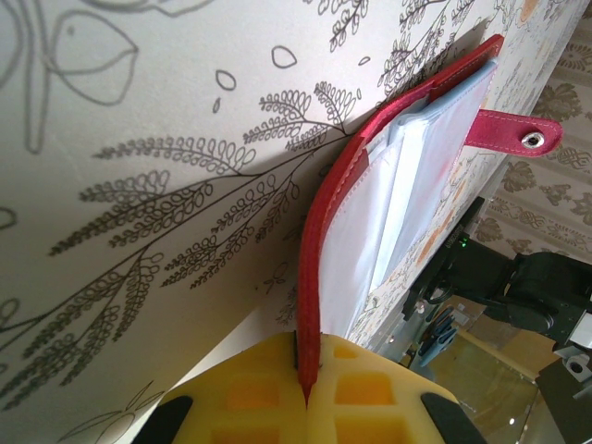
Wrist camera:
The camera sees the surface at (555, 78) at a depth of 53.8 cm.
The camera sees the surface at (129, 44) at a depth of 4.1 cm.
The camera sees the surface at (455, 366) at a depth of 417.3 cm.
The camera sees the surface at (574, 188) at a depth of 60.3 cm.
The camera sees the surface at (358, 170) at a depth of 9.7 cm.
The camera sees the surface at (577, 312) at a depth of 34.7 cm.
